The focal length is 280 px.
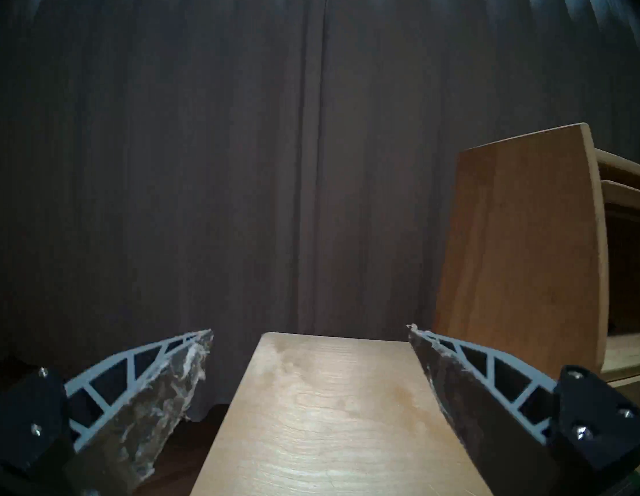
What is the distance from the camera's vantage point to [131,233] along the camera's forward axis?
3.563 feet

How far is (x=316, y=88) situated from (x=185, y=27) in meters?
0.584

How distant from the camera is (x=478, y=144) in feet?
3.379

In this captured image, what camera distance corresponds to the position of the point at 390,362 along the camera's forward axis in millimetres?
496

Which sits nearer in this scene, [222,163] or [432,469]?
[432,469]

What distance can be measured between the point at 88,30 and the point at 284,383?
5.394ft

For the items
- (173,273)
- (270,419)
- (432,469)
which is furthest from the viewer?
(173,273)

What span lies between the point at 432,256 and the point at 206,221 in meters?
0.901

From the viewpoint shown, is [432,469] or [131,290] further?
[131,290]

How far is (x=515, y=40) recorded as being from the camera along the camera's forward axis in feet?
3.137

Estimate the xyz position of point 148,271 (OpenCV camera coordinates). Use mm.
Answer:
(-720, 95, 1113)

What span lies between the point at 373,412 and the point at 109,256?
123.9cm

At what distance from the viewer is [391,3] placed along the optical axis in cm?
94.5

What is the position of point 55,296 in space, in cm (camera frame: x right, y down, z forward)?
(-129.7, 22.9, 115.5)

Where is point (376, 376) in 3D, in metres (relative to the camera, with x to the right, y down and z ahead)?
(0.096, 0.216, 0.456)

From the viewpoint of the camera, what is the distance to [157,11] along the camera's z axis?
93.8 cm

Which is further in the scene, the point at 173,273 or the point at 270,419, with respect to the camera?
the point at 173,273

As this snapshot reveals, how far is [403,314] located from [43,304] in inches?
69.56

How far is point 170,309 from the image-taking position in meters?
1.143

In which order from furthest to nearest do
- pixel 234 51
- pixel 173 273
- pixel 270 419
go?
pixel 173 273 → pixel 234 51 → pixel 270 419

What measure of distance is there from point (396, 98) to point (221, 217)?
2.617 feet

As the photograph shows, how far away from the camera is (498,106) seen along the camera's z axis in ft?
3.299

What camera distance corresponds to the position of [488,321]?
1.291ft
